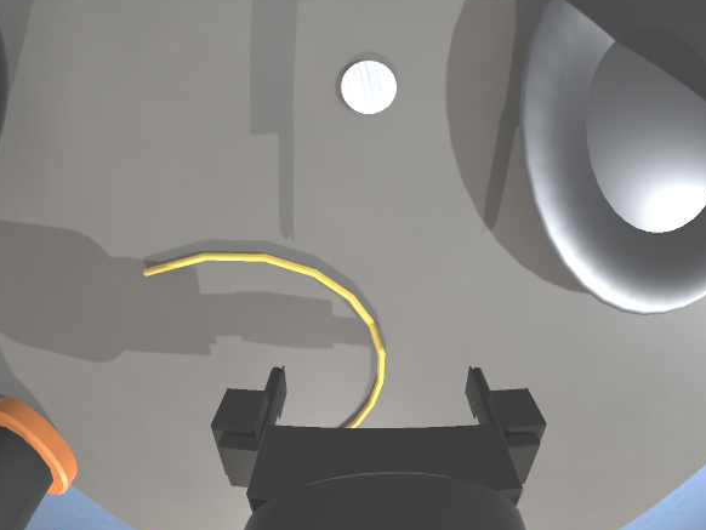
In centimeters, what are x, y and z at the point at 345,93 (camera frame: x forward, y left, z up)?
(14.9, 0.3, 6.8)

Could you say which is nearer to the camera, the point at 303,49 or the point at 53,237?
the point at 303,49

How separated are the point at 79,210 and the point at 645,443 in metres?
0.401

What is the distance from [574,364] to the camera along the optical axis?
0.196 m

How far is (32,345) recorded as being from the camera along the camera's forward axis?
194 mm

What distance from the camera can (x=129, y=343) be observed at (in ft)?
0.627

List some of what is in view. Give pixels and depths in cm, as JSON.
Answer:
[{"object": "coin", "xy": [369, 86], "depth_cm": 14.7}, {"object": "plate", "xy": [641, 138], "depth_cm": 14.9}]

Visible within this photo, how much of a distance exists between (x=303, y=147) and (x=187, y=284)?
8.5cm

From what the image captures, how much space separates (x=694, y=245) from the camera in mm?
161

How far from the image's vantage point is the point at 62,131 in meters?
0.152

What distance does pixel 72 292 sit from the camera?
18.1 cm

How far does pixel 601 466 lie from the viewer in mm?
231

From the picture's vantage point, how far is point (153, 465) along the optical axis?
8.88 inches

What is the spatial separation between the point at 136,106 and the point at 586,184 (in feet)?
0.667

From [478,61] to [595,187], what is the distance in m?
0.077

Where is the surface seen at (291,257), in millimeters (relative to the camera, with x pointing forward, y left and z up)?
(174, 27, 3)

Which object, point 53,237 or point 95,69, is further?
point 53,237
